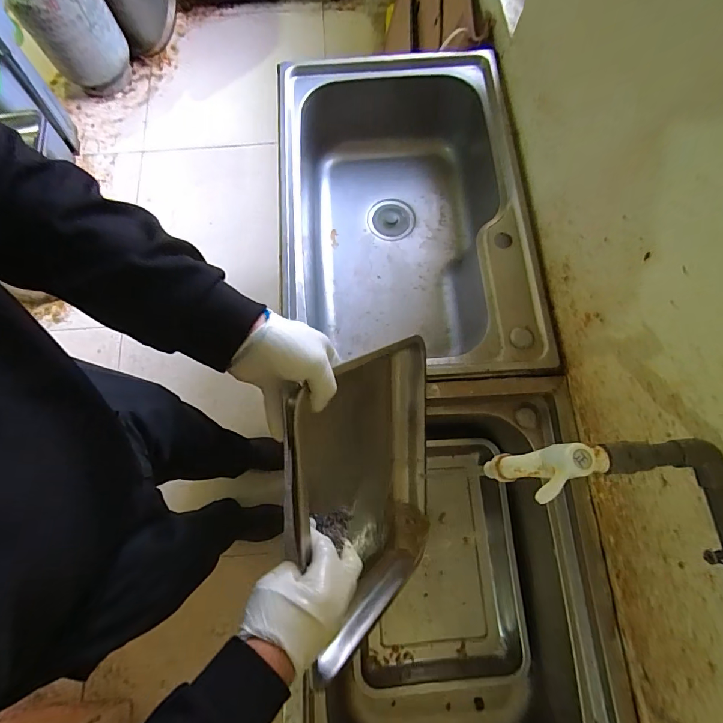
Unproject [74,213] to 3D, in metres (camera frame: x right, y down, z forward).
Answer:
(-0.220, -0.113, 0.306)

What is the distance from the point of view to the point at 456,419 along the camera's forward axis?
0.683 m

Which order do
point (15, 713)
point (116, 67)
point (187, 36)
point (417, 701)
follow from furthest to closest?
point (187, 36)
point (116, 67)
point (15, 713)
point (417, 701)

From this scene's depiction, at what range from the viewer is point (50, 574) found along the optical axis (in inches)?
10.46

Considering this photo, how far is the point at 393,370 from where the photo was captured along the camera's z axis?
610 millimetres

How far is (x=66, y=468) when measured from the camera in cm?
29.2

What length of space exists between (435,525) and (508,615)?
0.231 meters

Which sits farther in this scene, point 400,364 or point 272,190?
point 272,190

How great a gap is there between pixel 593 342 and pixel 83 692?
1.615 m

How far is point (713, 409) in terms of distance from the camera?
1.215ft

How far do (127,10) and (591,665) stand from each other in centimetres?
250.6

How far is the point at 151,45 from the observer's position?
175.1 centimetres

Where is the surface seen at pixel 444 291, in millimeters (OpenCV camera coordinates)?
(175, -148, 849)

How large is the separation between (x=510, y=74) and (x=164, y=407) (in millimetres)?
885

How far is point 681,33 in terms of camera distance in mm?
404

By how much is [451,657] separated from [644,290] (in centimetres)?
65.1

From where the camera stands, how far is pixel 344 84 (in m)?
0.844

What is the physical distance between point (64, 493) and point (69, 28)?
6.542ft

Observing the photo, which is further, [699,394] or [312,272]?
[312,272]

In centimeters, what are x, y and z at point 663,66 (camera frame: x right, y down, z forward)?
(32.0, -31.2, 42.3)

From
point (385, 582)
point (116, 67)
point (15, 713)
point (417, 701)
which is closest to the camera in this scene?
point (385, 582)

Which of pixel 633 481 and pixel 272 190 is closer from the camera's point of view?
pixel 633 481

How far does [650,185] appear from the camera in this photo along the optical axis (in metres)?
0.436
